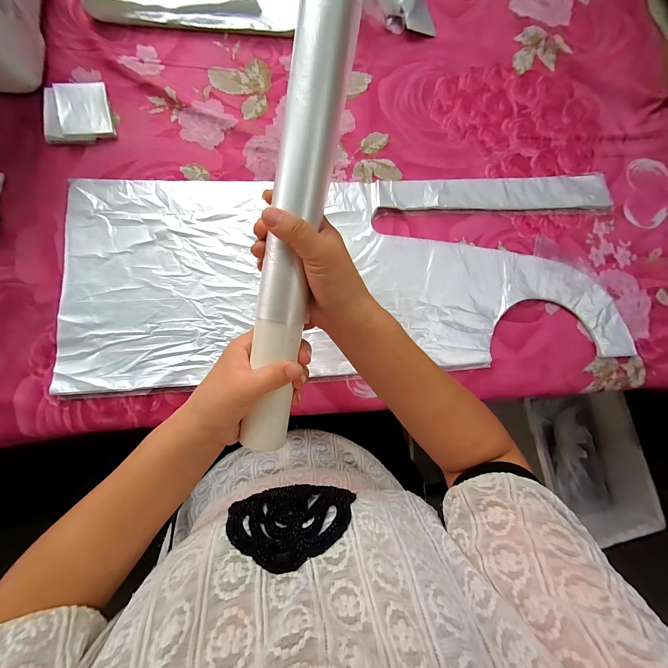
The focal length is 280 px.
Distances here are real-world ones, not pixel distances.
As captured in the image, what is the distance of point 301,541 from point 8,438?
0.402m

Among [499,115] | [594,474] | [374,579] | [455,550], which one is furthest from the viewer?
[594,474]

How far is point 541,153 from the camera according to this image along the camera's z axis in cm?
48.5

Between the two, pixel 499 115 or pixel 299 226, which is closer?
pixel 299 226

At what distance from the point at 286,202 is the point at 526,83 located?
0.586 meters

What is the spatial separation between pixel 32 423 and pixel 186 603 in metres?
0.346

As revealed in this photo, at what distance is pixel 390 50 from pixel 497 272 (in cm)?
42.2

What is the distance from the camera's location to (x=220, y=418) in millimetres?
213

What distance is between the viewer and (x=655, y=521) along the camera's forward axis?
0.765 meters

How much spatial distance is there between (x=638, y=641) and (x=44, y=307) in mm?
598

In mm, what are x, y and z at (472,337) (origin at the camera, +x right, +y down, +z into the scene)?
(205, 6, 419)

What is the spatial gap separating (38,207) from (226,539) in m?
0.483

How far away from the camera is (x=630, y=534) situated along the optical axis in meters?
0.760

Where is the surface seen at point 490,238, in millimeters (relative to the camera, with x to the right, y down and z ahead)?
(251, -154, 455)

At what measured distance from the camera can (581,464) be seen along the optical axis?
2.864ft

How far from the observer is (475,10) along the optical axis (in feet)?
1.702

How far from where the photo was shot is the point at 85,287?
1.218 ft

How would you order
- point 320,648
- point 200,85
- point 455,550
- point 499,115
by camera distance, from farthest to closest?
point 499,115 > point 200,85 > point 455,550 > point 320,648

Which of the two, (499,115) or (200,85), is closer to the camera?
(200,85)

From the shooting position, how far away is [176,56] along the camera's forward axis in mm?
438

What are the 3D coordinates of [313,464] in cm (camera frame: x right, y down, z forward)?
(-2.7, 17.1, 37.3)

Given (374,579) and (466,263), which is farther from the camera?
(466,263)

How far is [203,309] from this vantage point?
389 millimetres
